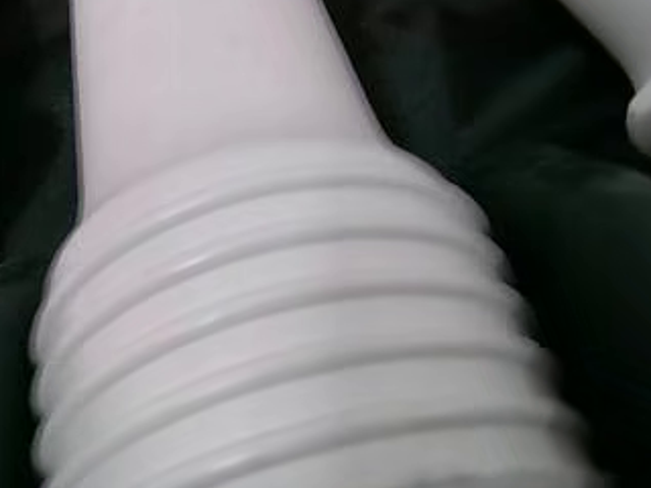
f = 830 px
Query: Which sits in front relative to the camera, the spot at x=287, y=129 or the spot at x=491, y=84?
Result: spot at x=287, y=129
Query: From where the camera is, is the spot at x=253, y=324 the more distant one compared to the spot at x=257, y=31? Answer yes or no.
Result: no
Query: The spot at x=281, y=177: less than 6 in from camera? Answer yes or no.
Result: yes
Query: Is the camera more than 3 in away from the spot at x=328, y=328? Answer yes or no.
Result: no
